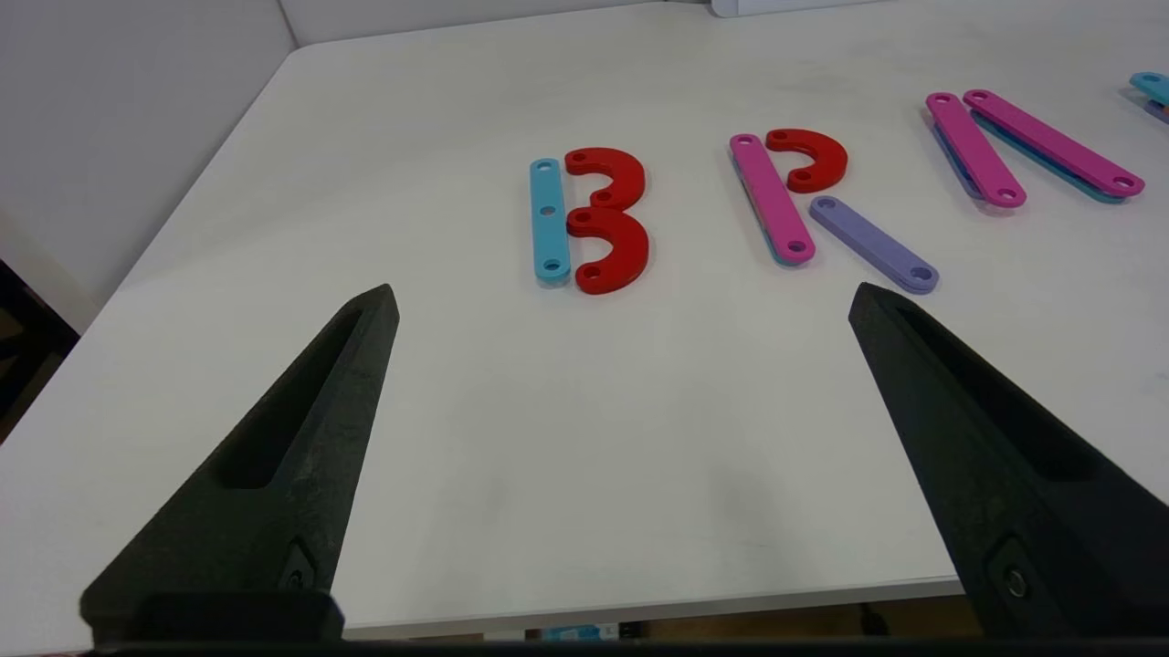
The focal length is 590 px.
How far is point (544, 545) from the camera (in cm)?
22.6
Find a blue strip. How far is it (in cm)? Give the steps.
Location: (996, 130)
Opposite edges: (974, 119), (1118, 204)
Size in the image = √((1118 − 974)² + (204 − 119)²) = 167 px
Physical size ≈ 10.2 cm
Distance = focal length × physical size ÷ size in the image = 590 × 10.2 ÷ 167 = 36.0 cm
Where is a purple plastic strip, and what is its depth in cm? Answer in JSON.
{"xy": [910, 272], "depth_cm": 29.8}
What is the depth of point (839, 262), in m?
0.315
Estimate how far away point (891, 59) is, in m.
0.466
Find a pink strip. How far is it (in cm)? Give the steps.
Location: (1057, 147)
Opposite edges: (965, 94), (1137, 194)
Size in the image = √((1137 − 965)² + (194 − 94)²) = 199 px
Physical size ≈ 12.3 cm
Distance = focal length × physical size ÷ size in the image = 590 × 12.3 ÷ 199 = 36.5 cm
